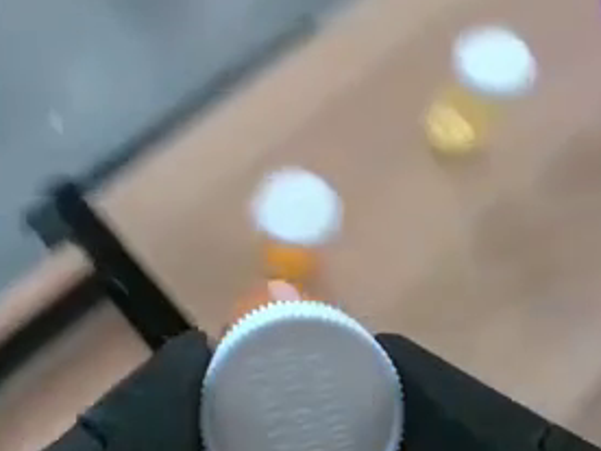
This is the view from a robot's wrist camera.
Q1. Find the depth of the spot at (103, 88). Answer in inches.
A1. Approximately 55.5 in

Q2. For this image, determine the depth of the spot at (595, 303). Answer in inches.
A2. Approximately 11.9 in

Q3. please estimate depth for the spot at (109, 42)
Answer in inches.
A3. Approximately 56.9 in

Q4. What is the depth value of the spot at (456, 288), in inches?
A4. Approximately 11.9 in

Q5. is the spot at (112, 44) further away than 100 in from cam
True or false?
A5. False

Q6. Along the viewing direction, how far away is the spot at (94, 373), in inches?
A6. Approximately 16.6 in

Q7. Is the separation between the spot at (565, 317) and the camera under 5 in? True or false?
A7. False

